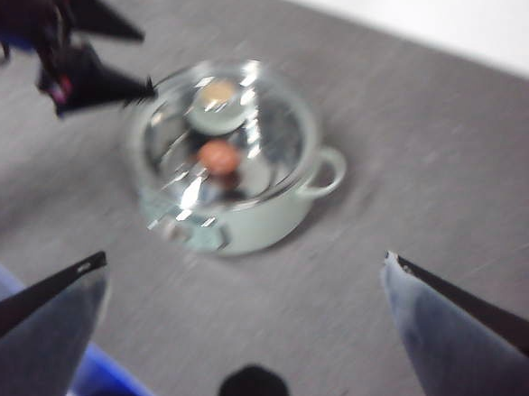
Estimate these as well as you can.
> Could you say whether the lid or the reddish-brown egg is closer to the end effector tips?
It's the lid.
